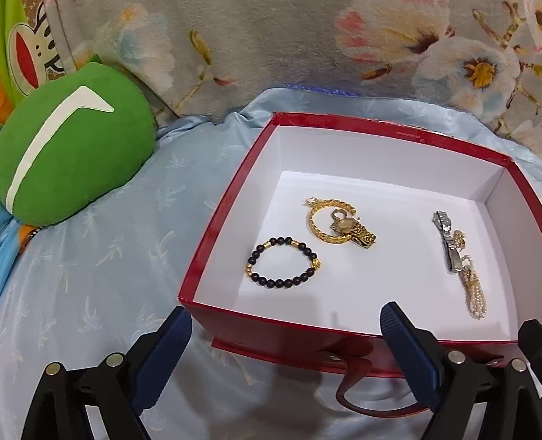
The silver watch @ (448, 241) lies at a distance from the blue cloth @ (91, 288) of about 422 mm.
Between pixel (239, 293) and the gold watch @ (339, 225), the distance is 127 mm.
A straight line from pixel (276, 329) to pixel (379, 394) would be 119 mm long.
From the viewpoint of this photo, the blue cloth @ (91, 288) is 239 mm away.
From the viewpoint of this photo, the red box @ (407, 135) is 254 mm away.
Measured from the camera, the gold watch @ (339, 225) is 265 mm away.
